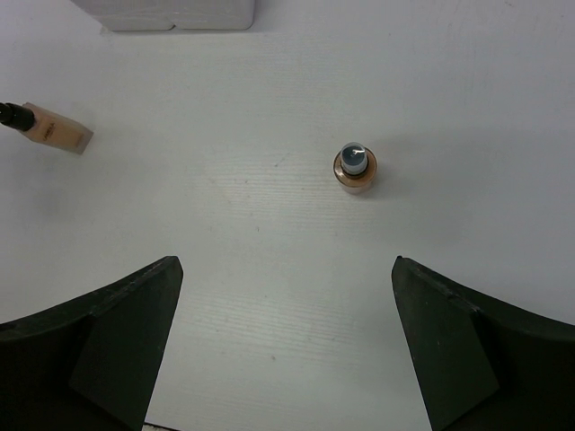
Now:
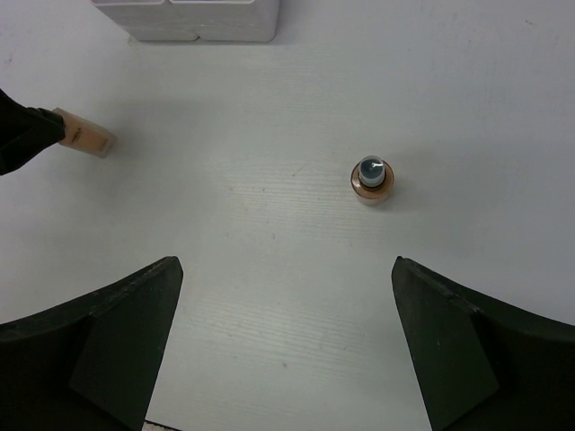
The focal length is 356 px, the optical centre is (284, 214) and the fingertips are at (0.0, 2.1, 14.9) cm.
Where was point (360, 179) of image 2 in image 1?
[343, 168]
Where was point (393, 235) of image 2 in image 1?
[379, 224]
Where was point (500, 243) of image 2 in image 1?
[485, 230]
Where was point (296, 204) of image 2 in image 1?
[280, 195]
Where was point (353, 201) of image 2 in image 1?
[337, 190]
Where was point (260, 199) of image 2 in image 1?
[242, 191]
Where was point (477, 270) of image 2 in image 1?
[463, 257]
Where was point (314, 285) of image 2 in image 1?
[301, 277]
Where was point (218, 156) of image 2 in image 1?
[198, 149]
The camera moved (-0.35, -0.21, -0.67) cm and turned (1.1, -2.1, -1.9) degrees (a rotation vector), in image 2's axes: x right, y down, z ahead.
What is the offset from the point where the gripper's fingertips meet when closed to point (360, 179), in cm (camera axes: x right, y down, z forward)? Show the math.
In image 1: (343, 168)
Lens distortion: small
Without the rotation = (343, 168) rotated by (-1.1, 2.1, 1.9) degrees = (358, 177)
Disparity in x = 358 - 360 = -2 px, too small to triangulate
Estimated depth ~ 28.5 cm
Right of the camera = (x - centre x) * depth / focal length = (360 - 284) * 28.5 / 356 = 6.1 cm
Down from the camera = (y - centre y) * depth / focal length = (179 - 214) * 28.5 / 356 = -2.8 cm
From the fingertips = (right, down, depth) - fingertips = (6.1, -2.8, 28.5) - (0.0, 2.1, 14.9) = (6.1, -4.9, 13.6) cm
Between the fingers? no
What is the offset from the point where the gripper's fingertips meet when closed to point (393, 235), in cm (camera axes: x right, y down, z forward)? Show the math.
In image 1: (379, 224)
Lens distortion: small
Without the rotation = (379, 224) rotated by (-1.1, 2.1, 1.9) degrees = (393, 234)
Disparity in y = 234 - 235 = -1 px, too small to triangulate
Estimated depth ~ 34.4 cm
Right of the camera ~ 10.7 cm
Down from the camera ~ 2.1 cm
From the fingertips = (right, down, depth) - fingertips = (10.7, 2.1, 34.4) - (0.0, 2.1, 14.9) = (10.7, 0.0, 19.5) cm
Between the fingers? no
